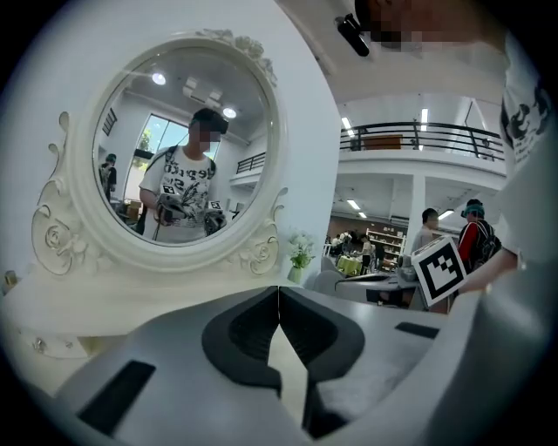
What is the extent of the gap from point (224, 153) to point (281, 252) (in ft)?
1.232

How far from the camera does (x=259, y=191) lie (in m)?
0.392

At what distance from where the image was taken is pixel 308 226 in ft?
2.194

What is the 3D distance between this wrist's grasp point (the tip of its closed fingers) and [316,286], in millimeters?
784

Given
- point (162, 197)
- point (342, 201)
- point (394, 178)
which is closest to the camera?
point (162, 197)

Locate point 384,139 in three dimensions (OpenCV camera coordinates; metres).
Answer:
(2.362, -1.885, 2.218)

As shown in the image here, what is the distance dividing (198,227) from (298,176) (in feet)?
1.368

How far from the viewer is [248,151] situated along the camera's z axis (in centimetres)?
36.4

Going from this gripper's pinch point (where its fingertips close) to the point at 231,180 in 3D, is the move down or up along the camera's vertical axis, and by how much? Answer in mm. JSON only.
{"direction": "up", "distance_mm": 172}

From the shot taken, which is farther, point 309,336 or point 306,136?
point 306,136

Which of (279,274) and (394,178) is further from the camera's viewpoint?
(394,178)

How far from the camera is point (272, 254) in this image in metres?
0.452

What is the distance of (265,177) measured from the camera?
397 mm

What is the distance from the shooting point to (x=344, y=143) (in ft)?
9.255

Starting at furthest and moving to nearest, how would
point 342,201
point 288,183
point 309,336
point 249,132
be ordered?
point 342,201, point 288,183, point 249,132, point 309,336

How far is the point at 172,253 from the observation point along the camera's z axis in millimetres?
235

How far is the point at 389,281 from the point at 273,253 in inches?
13.87

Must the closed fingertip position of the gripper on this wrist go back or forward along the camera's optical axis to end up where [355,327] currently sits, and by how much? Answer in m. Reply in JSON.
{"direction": "back", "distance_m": 0.062}

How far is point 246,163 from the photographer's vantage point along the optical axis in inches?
14.48

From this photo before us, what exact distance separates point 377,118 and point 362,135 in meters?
0.777

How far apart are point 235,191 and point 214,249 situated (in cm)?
17.0

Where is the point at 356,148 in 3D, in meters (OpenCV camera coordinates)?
(1.819, -1.771, 2.627)

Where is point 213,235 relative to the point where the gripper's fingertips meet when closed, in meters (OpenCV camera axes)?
(-0.177, -0.021, 0.205)

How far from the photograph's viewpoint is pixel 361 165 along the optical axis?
7.930 feet

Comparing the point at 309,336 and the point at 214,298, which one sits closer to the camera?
the point at 309,336

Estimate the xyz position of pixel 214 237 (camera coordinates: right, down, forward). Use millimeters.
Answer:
(-165, 37, 313)
